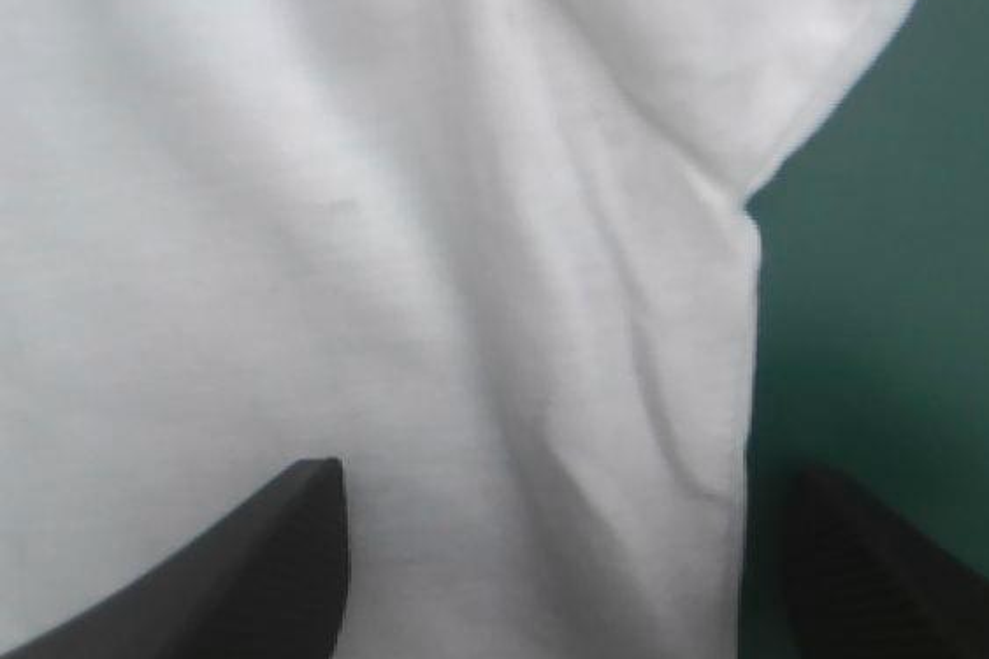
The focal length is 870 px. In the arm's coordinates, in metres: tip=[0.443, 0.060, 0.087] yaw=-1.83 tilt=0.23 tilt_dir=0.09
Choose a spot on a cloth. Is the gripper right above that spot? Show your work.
Cloth: at (380, 192)
Spot straight below the gripper: (572, 507)
Gap right in the image ~ -0.028 m
Gap up in the image ~ 0.045 m
Image right, in the arm's axes = (cos(yaw), sin(yaw)) = (cos(-1.83), sin(-1.83)) = (-0.256, -0.967)
Image up, in the arm's axes = (-sin(yaw), cos(yaw)) = (0.967, -0.256)
Move = gap right * image right + gap up * image up = -0.028 * (-0.256, -0.967) + 0.045 * (0.967, -0.256) = (0.051, 0.016) m
New position = tip + move = (0.443, 0.060) + (0.051, 0.016) = (0.494, 0.076) m
Length of the move = sqrt(0.051**2 + 0.016**2) = 0.053 m
Lined up (within 0.02 m)? 0.053 >= 0.02, so no
